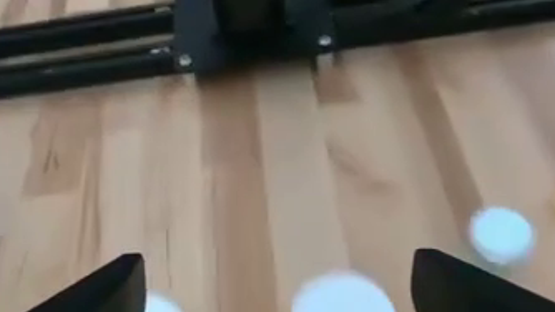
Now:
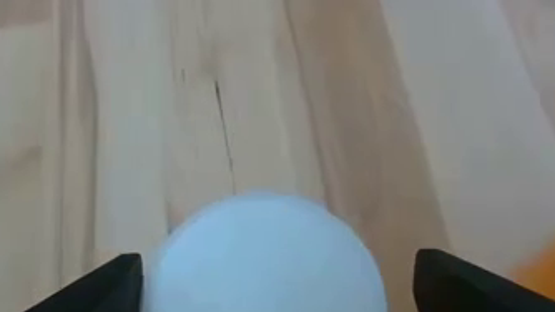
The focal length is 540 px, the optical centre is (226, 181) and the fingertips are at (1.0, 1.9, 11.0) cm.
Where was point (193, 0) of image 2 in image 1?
[160, 181]
